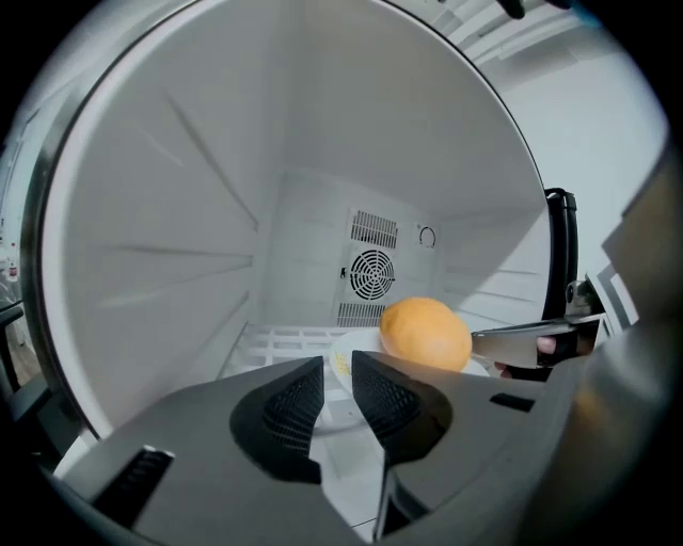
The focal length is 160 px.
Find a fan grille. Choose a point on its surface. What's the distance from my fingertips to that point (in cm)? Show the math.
Where the fingertips would meet: at (352, 346), depth ≈ 11.0 cm
Fan grille: at (370, 275), depth ≈ 24.5 cm
Forward = object depth - fingertip depth = 24.5 - 11.0 = 13.5 cm
Right of the fingertips ≈ 3.7 cm
Down from the fingertips ≈ -4.9 cm
Total distance = sqrt(forward^2 + right^2 + down^2) = sqrt(13.5^2 + 3.7^2 + (-4.9)^2) = 14.8 cm
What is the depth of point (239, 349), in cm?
12.5
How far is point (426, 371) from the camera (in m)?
0.062
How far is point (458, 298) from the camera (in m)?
0.266
